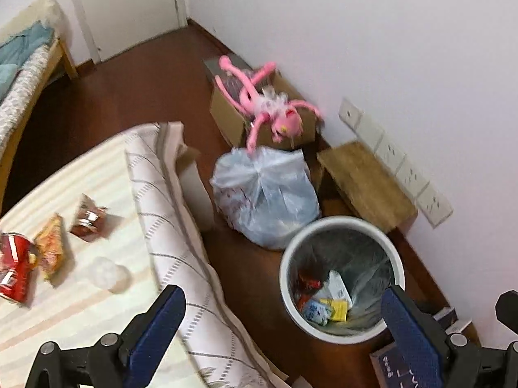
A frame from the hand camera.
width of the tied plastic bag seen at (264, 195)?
roughly 27.8 cm
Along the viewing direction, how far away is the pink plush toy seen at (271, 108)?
roughly 72.5 cm
